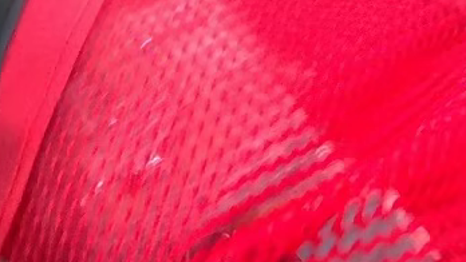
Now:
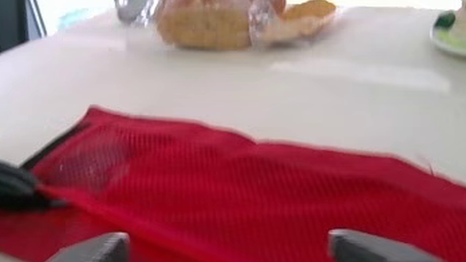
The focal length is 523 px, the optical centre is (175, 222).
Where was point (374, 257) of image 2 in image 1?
on the gripper
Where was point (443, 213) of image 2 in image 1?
out of view
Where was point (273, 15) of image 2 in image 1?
out of view
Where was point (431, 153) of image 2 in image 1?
out of view
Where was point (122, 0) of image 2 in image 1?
out of view
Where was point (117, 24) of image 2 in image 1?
out of view
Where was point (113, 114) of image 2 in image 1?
out of view
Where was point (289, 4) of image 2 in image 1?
out of view
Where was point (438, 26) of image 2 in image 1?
out of view
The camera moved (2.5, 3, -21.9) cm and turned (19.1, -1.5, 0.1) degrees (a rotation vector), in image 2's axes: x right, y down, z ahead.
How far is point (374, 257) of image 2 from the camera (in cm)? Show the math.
Match in image 1: it moves with the camera, so can't triangulate
Depth by eye ≈ 8.2 cm
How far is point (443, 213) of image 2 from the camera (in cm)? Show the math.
Match in image 1: out of view, so can't triangulate
Depth by eye ≈ 28.1 cm
